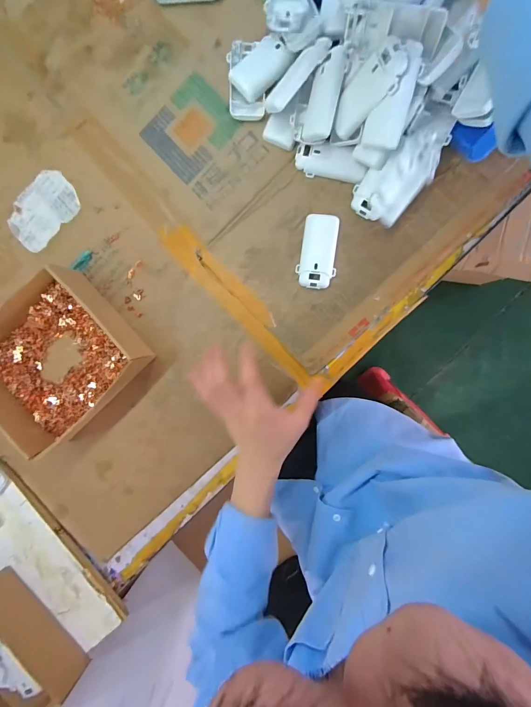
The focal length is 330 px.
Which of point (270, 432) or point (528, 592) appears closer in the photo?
point (528, 592)

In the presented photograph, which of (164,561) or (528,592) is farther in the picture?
(164,561)

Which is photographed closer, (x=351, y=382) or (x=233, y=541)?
(x=233, y=541)

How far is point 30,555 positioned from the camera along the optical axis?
518 millimetres

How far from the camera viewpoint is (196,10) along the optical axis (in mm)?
444

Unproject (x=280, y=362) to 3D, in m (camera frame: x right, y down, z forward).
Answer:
(0.020, 0.013, 0.463)

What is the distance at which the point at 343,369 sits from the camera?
0.465 metres

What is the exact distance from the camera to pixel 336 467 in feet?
1.689

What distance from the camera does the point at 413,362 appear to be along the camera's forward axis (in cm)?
114.9

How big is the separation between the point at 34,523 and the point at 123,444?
0.195 metres

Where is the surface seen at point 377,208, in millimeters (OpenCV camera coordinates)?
(139, -180, 413)

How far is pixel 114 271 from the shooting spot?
489 mm

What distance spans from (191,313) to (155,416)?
16.1cm

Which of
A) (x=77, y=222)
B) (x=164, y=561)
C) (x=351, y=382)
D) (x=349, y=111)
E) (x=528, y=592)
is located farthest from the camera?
(x=351, y=382)

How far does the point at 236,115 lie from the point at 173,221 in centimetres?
15.9

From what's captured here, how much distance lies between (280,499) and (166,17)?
72.3 centimetres

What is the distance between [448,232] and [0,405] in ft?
2.193

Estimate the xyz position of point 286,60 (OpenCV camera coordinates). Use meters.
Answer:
(0.026, -0.363, 0.413)

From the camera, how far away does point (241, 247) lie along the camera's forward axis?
462 mm

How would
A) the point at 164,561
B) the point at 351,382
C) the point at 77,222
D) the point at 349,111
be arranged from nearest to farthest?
the point at 349,111
the point at 77,222
the point at 164,561
the point at 351,382

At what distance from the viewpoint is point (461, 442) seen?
1.106m

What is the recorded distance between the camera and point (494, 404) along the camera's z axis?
3.334ft

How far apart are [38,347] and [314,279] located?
421mm
